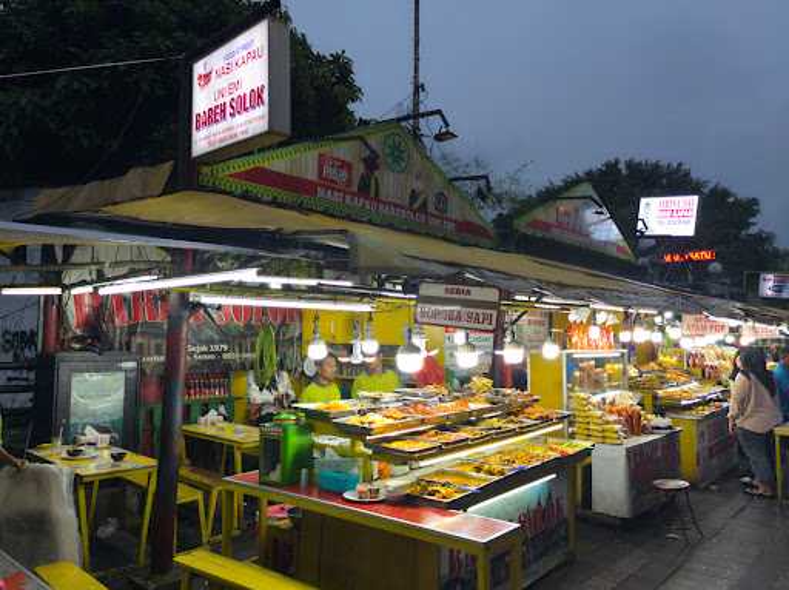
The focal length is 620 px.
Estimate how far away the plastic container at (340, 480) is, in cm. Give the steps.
Edges: (315, 480), (358, 483)
Actual span ≈ 38.8 cm
Span in the image = √((358 − 315)² + (483 − 480)²) = 43 px
Depth = focal length × actual span / span in the image = 620 × 38.8 / 43 = 559.4 cm
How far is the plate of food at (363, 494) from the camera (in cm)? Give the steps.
Edges: (342, 493), (385, 493)
Actual span ≈ 37.4 cm
Span in the image = 385 − 342 = 43 px
Depth = focal length × actual span / span in the image = 620 × 37.4 / 43 = 539.3 cm
